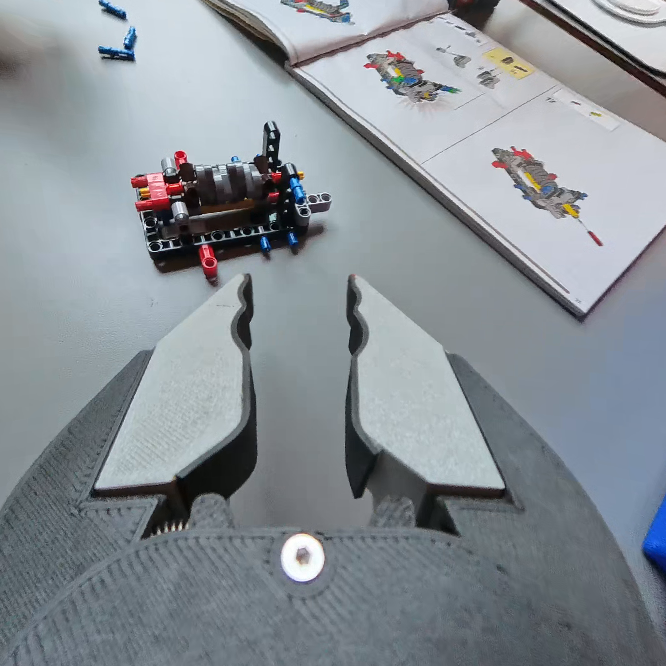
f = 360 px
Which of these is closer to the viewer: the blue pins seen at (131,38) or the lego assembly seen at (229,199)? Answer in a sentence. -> That would be the lego assembly.
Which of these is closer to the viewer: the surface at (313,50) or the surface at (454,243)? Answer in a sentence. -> That would be the surface at (454,243).
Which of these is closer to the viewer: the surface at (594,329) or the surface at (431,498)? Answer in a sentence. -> That would be the surface at (431,498).
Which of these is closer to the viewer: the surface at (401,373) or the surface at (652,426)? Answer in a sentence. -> That would be the surface at (401,373).
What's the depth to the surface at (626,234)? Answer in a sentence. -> That's 0.249 m.
